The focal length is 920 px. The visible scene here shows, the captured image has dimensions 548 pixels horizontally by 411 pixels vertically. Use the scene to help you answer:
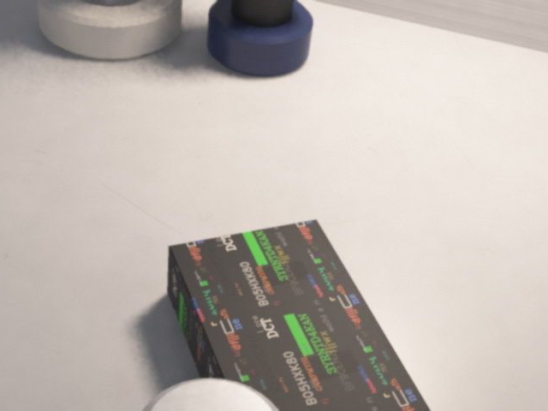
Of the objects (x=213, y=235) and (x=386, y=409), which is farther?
(x=213, y=235)

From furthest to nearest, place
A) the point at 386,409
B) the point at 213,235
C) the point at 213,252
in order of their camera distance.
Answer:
the point at 213,235 → the point at 213,252 → the point at 386,409

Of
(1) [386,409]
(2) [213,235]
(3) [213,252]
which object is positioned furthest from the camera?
(2) [213,235]

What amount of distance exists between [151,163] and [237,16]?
155 millimetres

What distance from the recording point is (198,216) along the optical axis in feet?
1.910

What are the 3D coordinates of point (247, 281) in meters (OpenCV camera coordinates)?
(-0.014, 0.040, 0.489)

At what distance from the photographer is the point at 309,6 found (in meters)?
0.808

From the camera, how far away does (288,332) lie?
1.522 feet

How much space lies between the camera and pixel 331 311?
1.569 feet

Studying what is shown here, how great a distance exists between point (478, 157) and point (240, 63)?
19.3 cm

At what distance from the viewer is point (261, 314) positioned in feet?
1.547

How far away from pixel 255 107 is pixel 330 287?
0.744 ft

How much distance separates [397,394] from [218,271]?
0.117 metres

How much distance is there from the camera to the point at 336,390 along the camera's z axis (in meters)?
0.439

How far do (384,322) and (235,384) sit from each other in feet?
0.742

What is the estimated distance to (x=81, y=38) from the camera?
2.286 feet

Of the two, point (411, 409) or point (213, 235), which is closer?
point (411, 409)

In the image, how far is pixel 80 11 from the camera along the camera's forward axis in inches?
27.32

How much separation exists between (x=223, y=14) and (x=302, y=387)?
365mm

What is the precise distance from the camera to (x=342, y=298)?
1.594 ft

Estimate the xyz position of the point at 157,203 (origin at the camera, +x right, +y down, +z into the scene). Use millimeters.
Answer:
(-75, -1, 588)

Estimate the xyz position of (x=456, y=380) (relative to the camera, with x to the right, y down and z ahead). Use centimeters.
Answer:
(10.0, 9.5, 50.0)
